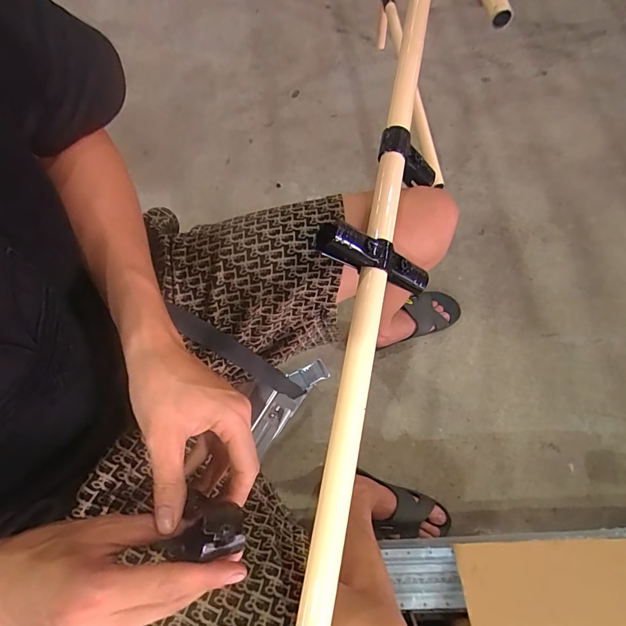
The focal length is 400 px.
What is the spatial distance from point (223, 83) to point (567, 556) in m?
1.299

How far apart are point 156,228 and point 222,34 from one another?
1.054 m

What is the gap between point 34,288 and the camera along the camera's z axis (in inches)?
10.90

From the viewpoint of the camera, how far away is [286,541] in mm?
400

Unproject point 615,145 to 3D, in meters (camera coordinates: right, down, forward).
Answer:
(0.807, -0.445, 1.013)

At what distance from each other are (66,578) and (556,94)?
1.443 metres

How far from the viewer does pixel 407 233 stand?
0.419 metres

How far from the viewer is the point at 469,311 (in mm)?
914

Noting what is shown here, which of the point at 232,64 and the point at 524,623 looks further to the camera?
the point at 232,64

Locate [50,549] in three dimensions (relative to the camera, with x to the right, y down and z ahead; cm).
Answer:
(-16.0, 14.5, 25.0)

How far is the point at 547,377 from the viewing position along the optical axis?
0.854 m

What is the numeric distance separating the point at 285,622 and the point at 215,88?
1194mm

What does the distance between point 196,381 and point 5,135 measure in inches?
7.47

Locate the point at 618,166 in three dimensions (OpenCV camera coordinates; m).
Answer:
(0.812, -0.387, 1.007)

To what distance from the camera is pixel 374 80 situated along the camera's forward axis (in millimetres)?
1092

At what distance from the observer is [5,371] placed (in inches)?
10.31

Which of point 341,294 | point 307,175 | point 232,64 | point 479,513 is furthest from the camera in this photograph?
point 232,64

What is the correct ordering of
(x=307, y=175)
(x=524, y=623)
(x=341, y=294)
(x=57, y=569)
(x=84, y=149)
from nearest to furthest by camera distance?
1. (x=57, y=569)
2. (x=84, y=149)
3. (x=341, y=294)
4. (x=524, y=623)
5. (x=307, y=175)

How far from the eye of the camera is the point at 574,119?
1052mm

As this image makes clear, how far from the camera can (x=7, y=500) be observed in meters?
0.308

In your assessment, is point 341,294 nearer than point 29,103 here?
No

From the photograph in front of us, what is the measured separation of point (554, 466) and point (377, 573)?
54.7 cm

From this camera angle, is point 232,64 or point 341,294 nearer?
point 341,294
